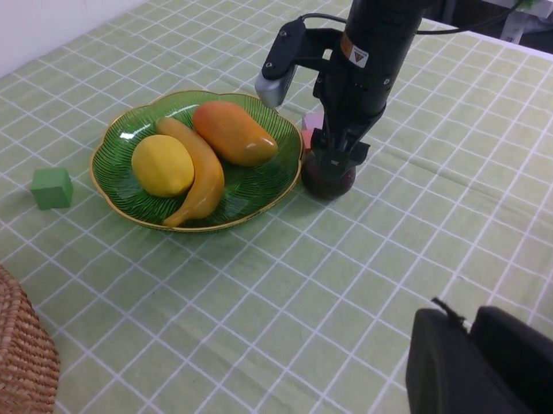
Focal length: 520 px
[request] Which object lies further away from the lens, the spot at (48, 360) or the spot at (493, 241)?
[reply] The spot at (493, 241).
[request] Depth estimate for the spot at (350, 326), please. Roughly is fine. Write numbers in words.
[reply] Fifty-one centimetres.
[request] Could you figure out which of the spot at (544, 200) and the spot at (395, 361) is farther away?
[reply] The spot at (544, 200).
[request] For this image, determine the depth of the spot at (61, 164). Roughly is fine. Write numbers in words.
[reply] Sixty-six centimetres.
[request] Where along the depth axis is the spot at (313, 193), counting from the camera? Roughly is fine. Write numbers in words.
[reply] Sixty-two centimetres.
